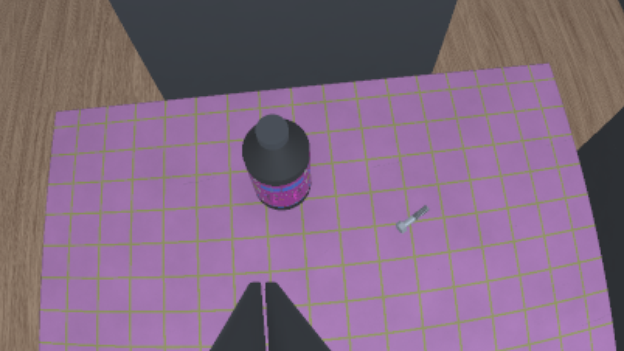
- is the bottle at (278, 162) on the gripper's right side
Yes or no?
- yes
- How far ahead, along the approach direction, is the bottle at (278, 162) from the gripper fingers? Reply in plain English.
- The bottle at (278, 162) lies ahead of the gripper tips, along the gripper axis, by 35 centimetres.
